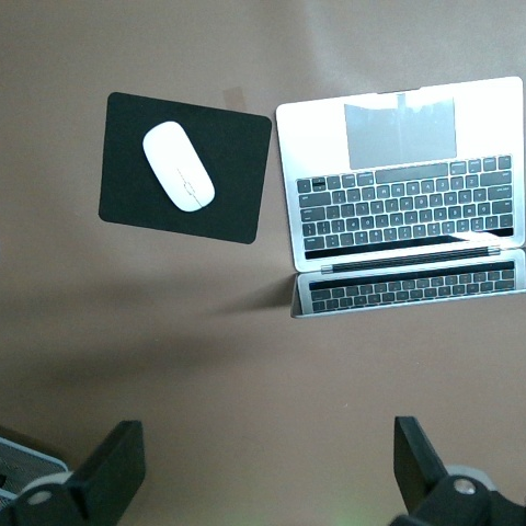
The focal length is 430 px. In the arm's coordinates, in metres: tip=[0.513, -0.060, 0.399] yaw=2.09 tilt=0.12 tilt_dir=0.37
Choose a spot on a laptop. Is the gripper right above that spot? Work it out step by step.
Laptop: pixel (402, 178)
Spot straight below the gripper: (295, 252)
Offset right in the picture ≈ 0.136 m
Offset up in the picture ≈ 0.093 m
Picture right, in the arm's axes = (cos(yaw), sin(yaw)) = (cos(2.09), sin(2.09)) = (-0.496, 0.868)
Picture up, in the arm's axes = (-sin(yaw), cos(yaw)) = (-0.868, -0.496)
Move = offset right × picture right + offset up × picture up = 0.136 × (-0.496, 0.868) + 0.093 × (-0.868, -0.496) = (-0.148, 0.072) m
Goal = tip + move = (0.513, -0.060) + (-0.148, 0.072) = (0.365, 0.012) m
Length of the move = √((-0.148)² + 0.072²) = 0.165 m
Lined up (within 0.02 m)? 0.165 ≥ 0.02, so no
